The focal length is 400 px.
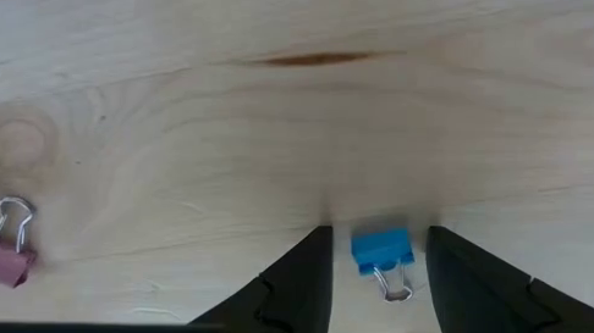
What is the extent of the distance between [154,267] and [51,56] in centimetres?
5.8

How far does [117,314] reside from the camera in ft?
0.392

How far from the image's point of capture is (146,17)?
0.088m

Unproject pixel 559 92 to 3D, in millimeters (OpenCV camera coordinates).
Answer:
(62, -18, 88)

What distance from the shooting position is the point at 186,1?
3.38 inches

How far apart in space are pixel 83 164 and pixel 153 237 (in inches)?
0.99

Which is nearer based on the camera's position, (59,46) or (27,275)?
(59,46)

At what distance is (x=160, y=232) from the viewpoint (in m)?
0.108

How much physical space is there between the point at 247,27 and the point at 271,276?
0.173 feet

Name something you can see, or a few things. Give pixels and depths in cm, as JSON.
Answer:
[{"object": "small blue binder clip", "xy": [380, 249], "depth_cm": 10.2}, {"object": "wooden table", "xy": [428, 95], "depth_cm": 9.0}]

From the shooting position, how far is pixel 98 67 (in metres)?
0.092

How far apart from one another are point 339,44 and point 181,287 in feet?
0.260

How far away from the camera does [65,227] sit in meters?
0.109

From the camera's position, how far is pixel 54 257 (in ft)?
0.370

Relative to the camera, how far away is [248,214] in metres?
0.105

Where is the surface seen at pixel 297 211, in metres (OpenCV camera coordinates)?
(0.000, 0.012, 0.103)

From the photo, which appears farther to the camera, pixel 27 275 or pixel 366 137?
pixel 27 275
